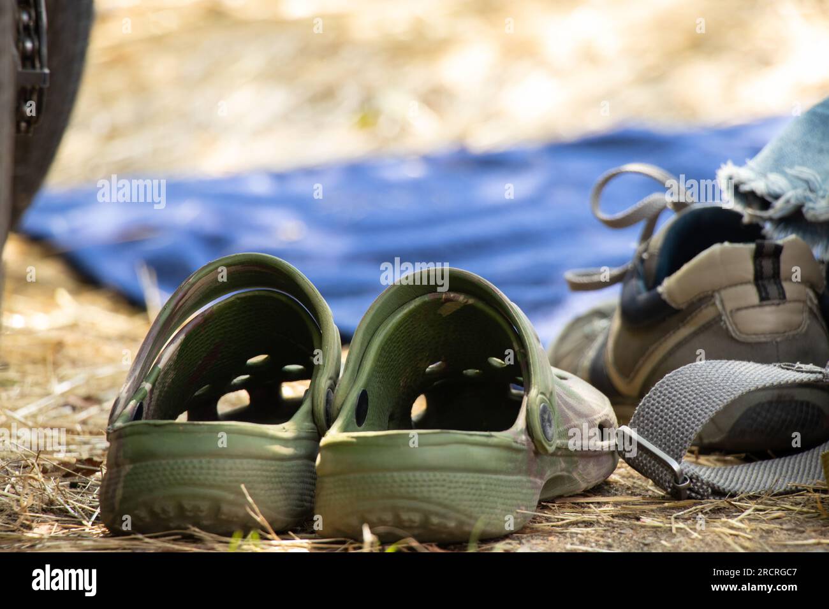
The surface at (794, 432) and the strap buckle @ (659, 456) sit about 11.4 cm from each other.
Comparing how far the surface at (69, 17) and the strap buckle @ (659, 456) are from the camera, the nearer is the strap buckle @ (659, 456).
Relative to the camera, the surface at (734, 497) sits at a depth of 66.4 cm.
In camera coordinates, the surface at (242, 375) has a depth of 71.8 cm.
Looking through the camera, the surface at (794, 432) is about 73.5 cm away.
